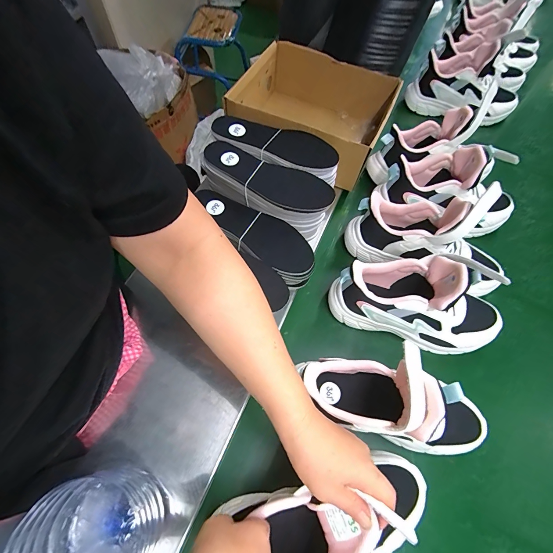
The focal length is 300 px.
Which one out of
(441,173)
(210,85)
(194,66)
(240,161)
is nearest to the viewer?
(240,161)

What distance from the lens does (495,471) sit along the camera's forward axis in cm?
39.3

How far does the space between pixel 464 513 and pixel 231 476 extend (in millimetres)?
314

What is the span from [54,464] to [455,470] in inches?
18.07

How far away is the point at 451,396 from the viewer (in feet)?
0.96

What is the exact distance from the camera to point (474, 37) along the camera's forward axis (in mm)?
709

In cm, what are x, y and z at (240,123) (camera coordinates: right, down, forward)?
(-5.9, -25.1, 49.9)

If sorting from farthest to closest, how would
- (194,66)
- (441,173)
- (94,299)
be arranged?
(194,66) → (441,173) → (94,299)

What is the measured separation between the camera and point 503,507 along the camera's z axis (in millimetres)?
377

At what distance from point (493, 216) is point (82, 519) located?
2.329 feet

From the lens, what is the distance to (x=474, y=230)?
1.775ft

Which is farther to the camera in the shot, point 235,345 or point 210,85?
point 210,85

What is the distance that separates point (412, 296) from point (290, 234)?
0.615 ft

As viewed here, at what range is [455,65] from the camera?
0.66 m

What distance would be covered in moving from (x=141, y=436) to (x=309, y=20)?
1.15 m

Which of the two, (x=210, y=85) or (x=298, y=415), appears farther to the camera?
(x=210, y=85)

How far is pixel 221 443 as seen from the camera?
0.36 m

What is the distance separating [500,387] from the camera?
43.7 centimetres

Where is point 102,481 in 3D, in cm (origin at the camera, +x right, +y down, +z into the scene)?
(-19.1, 22.4, 33.3)

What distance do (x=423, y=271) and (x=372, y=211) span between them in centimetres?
11.3

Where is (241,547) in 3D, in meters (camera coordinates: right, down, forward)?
(-0.026, 0.203, 0.228)

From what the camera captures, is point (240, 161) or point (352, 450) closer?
point (352, 450)

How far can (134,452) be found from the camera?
0.35m
